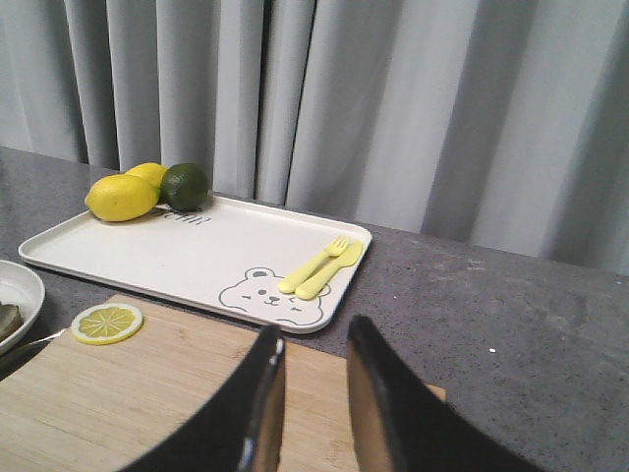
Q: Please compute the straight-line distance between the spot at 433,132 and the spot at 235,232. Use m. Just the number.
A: 0.309
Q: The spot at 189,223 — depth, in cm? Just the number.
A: 67.1
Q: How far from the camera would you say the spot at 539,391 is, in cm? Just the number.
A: 42.8
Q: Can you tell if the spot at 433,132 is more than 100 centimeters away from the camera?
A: no
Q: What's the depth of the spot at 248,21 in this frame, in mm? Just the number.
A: 676
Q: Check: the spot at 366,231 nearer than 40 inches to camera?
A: yes
